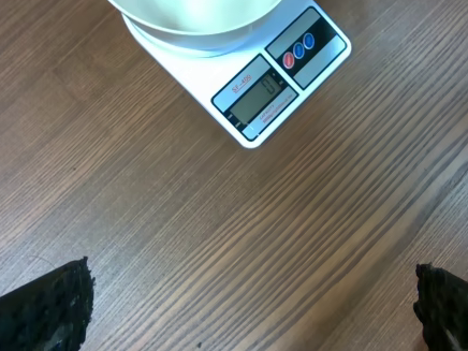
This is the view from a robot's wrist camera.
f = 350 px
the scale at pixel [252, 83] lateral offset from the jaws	0.9 cm to the left
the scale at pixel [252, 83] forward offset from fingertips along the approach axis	25.6 cm
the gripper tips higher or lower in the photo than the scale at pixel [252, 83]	lower
